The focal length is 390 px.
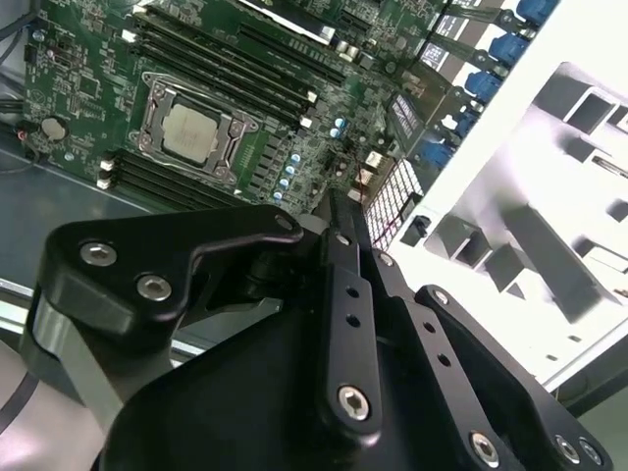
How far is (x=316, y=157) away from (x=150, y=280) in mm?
288

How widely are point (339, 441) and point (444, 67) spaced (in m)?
0.311

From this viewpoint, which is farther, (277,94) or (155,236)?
(277,94)

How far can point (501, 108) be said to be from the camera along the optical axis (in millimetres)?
174

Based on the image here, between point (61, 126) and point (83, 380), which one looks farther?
point (61, 126)

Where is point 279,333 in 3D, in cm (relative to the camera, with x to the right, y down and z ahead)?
(-0.7, 2.2, 8.3)

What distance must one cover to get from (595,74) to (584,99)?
5.4cm

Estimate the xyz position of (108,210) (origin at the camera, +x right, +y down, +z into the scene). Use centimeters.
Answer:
(-19.5, -2.1, 36.9)

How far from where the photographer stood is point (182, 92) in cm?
32.2

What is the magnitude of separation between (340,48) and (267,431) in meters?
0.239

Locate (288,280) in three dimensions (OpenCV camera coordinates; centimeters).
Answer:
(-0.7, 1.4, 11.6)

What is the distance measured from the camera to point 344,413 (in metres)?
0.062

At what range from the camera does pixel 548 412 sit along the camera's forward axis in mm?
87

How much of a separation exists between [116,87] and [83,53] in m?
0.033

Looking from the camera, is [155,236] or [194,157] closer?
[155,236]

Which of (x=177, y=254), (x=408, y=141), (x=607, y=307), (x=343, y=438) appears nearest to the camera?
(x=343, y=438)

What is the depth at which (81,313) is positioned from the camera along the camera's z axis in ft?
0.230

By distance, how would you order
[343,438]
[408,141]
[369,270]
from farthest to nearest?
[408,141] → [369,270] → [343,438]

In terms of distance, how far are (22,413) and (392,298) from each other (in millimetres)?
449

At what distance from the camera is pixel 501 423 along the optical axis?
93mm

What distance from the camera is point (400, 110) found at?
284 mm

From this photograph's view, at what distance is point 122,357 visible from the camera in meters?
0.070

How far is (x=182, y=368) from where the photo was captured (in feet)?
0.221
